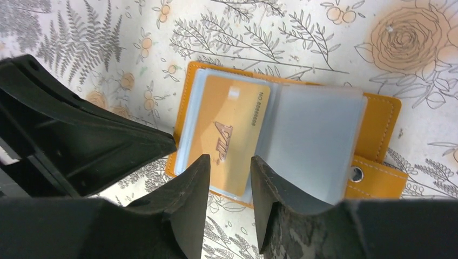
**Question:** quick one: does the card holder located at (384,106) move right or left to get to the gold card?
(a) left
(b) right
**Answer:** a

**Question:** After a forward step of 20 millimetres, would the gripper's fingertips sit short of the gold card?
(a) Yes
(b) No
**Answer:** a

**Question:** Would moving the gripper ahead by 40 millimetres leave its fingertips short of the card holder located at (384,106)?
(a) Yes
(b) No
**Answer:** b

